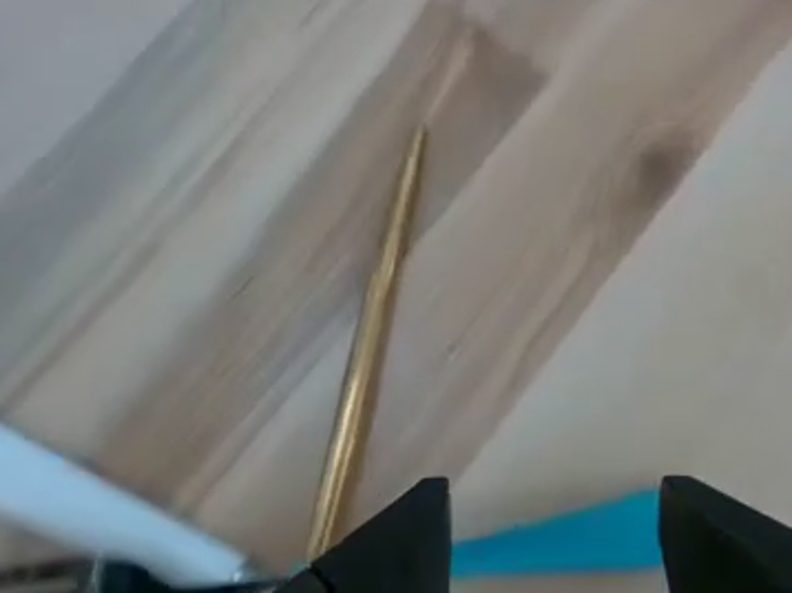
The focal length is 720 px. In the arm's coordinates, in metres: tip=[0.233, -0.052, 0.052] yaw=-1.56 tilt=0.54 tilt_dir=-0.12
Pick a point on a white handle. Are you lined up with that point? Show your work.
White handle: pixel (54, 494)
Spot straight below the gripper: (516, 513)
Offset right in the picture ~ -0.107 m
Offset up in the picture ~ 0.005 m
Picture right, in the arm's axes = (cos(yaw), sin(yaw)) = (cos(-1.56), sin(-1.56)) = (0.011, -1.000)
Picture up, in the arm's axes = (-sin(yaw), cos(yaw)) = (1.000, 0.011)
Move = offset right * picture right + offset up * picture up = -0.107 * (0.011, -1.000) + 0.005 * (1.000, 0.011) = (0.004, 0.107) m
Target = tip + move = (0.233, -0.052) + (0.004, 0.107) = (0.237, 0.055) m
Distance to move = sqrt(0.004**2 + 0.107**2) = 0.107 m
Lined up (within 0.02 m)? 0.107 >= 0.02, so no
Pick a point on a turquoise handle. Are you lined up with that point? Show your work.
Turquoise handle: pixel (551, 536)
Spot straight below the gripper: (516, 513)
Offset right in the picture ~ 0.007 m
Offset up in the picture ~ -0.005 m
Picture right, in the arm's axes = (cos(yaw), sin(yaw)) = (cos(-1.56), sin(-1.56)) = (0.011, -1.000)
Picture up, in the arm's axes = (-sin(yaw), cos(yaw)) = (1.000, 0.011)
Move = offset right * picture right + offset up * picture up = 0.007 * (0.011, -1.000) + (-0.005) * (1.000, 0.011) = (-0.005, -0.007) m
Target = tip + move = (0.233, -0.052) + (-0.005, -0.007) = (0.228, -0.059) m
Distance to move = sqrt((-0.005)**2 + (-0.007)**2) = 0.009 m
Lined up (within 0.02 m)? 0.009 < 0.02, so yes
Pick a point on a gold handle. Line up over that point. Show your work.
Gold handle: pixel (370, 337)
Spot straight below the gripper: (516, 513)
Offset right in the picture ~ -0.036 m
Offset up in the picture ~ 0.043 m
Picture right, in the arm's axes = (cos(yaw), sin(yaw)) = (cos(-1.56), sin(-1.56)) = (0.011, -1.000)
Picture up, in the arm's axes = (-sin(yaw), cos(yaw)) = (1.000, 0.011)
Move = offset right * picture right + offset up * picture up = -0.036 * (0.011, -1.000) + 0.043 * (1.000, 0.011) = (0.043, 0.036) m
Target = tip + move = (0.233, -0.052) + (0.043, 0.036) = (0.276, -0.016) m
Distance to move = sqrt(0.043**2 + 0.036**2) = 0.056 m
Lined up before the move (within 0.02 m)? 0.056 >= 0.02, so no
